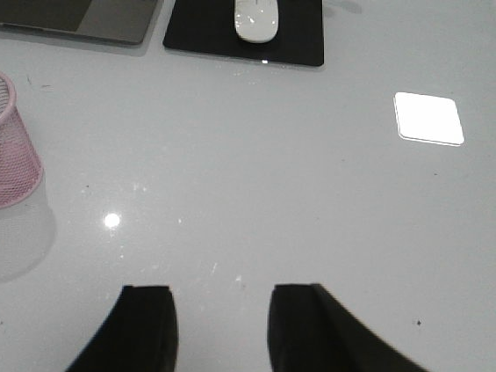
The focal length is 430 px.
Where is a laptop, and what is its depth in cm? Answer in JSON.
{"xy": [116, 21], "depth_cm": 57.2}
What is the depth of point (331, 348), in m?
0.087
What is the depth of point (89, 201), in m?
0.421
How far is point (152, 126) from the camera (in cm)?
48.3
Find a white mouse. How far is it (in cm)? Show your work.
Position in the image: (255, 15)
Endpoints: (234, 21), (277, 21)
Size in pixels = 277 − 234 = 43 px
True size ≈ 5.6 cm
Depth = focal length × true size ÷ size in pixels = 430 × 5.6 ÷ 43 = 56.0 cm
